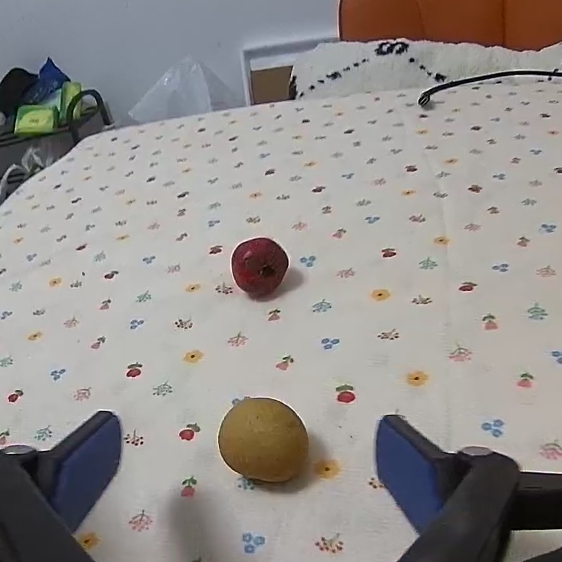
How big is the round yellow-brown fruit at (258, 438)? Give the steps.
True size ≈ 2.8 cm
Edges: (218, 432), (308, 446)
Apparent size = √((308 - 218)² + (446 - 432)²) = 91 px
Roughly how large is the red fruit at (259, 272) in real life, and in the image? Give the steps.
True size ≈ 2.5 cm
Edges: (259, 238), (259, 296)
Apparent size = 296 - 238 = 58 px
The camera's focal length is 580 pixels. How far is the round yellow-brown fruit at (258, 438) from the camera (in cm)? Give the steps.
Distance from the camera = focal length · true size / apparent size = 580 · 2.8 / 91 = 17.8 cm
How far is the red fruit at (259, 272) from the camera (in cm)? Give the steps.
Distance from the camera = focal length · true size / apparent size = 580 · 2.5 / 58 = 25.0 cm
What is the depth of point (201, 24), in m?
1.61
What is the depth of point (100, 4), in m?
1.62
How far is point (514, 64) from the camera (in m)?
0.66
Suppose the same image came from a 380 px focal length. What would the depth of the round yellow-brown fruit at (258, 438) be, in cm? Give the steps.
Distance from the camera = focal length · true size / apparent size = 380 · 2.8 / 91 = 11.7 cm
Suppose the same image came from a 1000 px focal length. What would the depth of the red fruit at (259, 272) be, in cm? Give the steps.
Distance from the camera = focal length · true size / apparent size = 1000 · 2.5 / 58 = 43.1 cm
